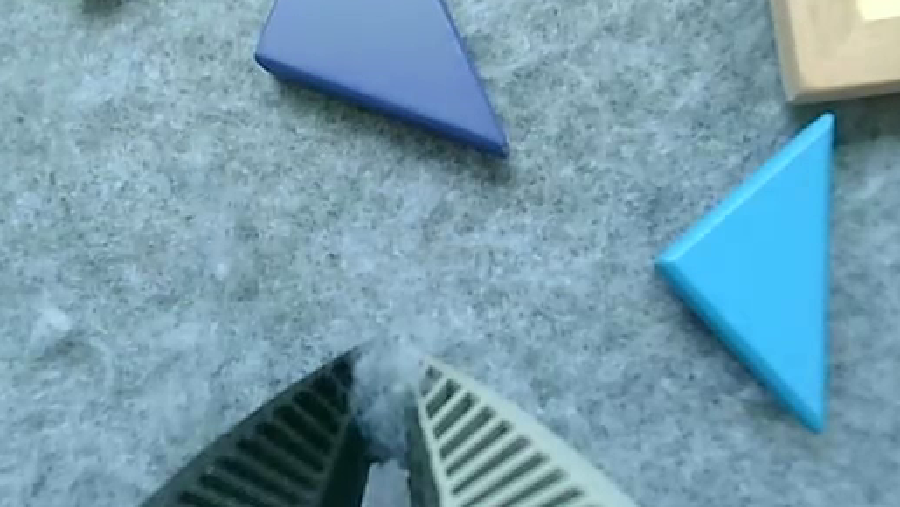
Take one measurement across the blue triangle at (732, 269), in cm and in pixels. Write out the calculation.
Physical size ≈ 2.4 cm
Edge pixels: (657, 268), (828, 272)
Apparent size = √((828 − 657)² + (272 − 268)²) = 171 px
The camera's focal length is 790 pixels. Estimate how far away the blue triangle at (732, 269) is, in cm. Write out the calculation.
Distance from the camera = focal length × physical size / apparent size = 790 × 2.4 / 171 = 11.1 cm
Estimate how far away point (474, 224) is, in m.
0.13
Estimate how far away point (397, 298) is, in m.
0.14
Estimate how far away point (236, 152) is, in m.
0.14
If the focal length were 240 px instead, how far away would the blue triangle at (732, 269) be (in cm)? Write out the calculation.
Distance from the camera = focal length × physical size / apparent size = 240 × 2.4 / 171 = 3.4 cm
